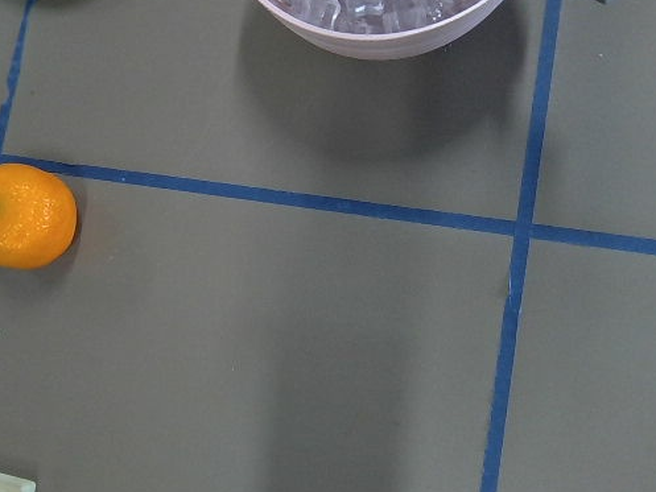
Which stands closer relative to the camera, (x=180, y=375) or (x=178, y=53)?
(x=180, y=375)

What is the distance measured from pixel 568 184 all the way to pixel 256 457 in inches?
10.71

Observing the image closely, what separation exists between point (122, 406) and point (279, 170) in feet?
0.650

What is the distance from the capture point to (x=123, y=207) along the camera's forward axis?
1.452ft

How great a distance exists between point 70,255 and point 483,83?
31.9 cm

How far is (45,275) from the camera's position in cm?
44.4

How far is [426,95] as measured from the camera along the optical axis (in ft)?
1.378

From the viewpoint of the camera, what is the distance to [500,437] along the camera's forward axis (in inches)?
15.12

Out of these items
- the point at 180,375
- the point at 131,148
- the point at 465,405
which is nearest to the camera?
the point at 465,405

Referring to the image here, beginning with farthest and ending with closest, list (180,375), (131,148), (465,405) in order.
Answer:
(131,148) > (180,375) > (465,405)

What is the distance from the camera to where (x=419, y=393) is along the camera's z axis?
15.54 inches

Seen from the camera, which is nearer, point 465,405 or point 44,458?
point 465,405

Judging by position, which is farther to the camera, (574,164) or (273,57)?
(273,57)

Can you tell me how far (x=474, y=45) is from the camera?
0.420m

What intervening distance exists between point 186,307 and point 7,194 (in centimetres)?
14.1

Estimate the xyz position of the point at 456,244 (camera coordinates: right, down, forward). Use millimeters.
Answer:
(84, -1, 404)

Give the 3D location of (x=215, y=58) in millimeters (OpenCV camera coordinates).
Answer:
(-83, -139, 448)

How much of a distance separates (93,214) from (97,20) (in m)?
0.154

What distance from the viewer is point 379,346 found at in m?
0.402

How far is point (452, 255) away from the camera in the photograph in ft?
1.323

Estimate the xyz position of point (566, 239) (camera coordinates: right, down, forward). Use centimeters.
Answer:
(15.3, -0.4, 39.4)

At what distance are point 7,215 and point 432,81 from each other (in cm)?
30.0

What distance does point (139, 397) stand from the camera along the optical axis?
0.421m
